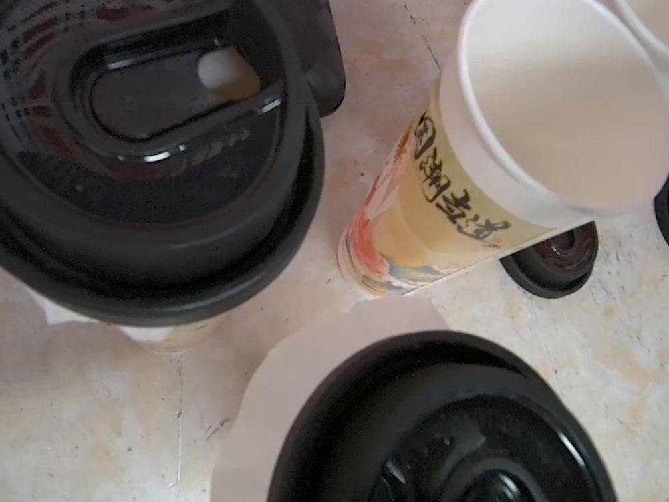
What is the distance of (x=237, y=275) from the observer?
0.337ft

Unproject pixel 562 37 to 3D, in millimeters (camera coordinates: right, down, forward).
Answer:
(88, -76, 187)

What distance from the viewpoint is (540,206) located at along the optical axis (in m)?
0.149

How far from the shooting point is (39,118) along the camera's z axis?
88 mm

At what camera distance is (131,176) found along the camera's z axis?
9.1cm

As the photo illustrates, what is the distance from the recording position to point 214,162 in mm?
98

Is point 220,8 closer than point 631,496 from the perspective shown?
Yes

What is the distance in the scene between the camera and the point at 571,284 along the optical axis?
35.1 centimetres

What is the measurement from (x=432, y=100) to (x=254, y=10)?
0.086m

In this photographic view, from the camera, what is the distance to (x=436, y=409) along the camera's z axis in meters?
0.090

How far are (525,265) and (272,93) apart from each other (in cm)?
28.2

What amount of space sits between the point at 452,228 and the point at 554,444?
0.100 metres

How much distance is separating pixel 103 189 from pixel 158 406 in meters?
0.187

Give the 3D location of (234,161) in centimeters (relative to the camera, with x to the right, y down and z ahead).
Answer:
(-2.2, -1.8, 9.9)

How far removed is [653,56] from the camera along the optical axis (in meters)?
0.189

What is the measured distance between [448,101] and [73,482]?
241mm

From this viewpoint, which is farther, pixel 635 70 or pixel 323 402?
pixel 635 70

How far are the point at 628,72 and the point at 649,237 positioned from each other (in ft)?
0.908

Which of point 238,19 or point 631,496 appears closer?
point 238,19

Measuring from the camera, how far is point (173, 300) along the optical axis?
96 millimetres

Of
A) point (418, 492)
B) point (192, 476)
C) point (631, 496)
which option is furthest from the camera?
point (631, 496)

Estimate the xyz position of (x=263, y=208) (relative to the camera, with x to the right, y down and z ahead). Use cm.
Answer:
(-1.5, -0.8, 9.7)

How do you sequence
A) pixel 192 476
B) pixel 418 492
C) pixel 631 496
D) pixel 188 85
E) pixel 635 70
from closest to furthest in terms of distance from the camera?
pixel 418 492, pixel 188 85, pixel 635 70, pixel 192 476, pixel 631 496
